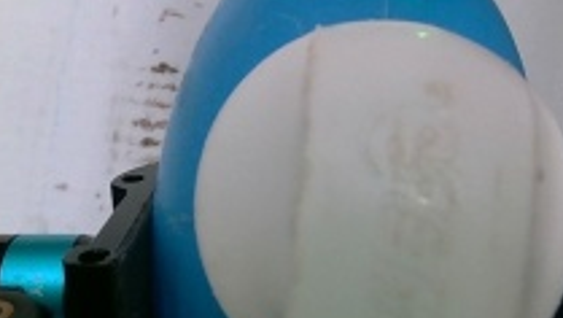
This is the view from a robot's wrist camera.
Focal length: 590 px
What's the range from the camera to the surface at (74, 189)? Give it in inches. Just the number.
14.0
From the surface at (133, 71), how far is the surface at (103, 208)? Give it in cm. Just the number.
8.5
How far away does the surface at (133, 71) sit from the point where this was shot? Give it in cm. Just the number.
35.9
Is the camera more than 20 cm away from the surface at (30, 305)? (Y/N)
N
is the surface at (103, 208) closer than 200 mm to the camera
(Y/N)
N
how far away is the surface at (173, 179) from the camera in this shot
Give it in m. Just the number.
0.085
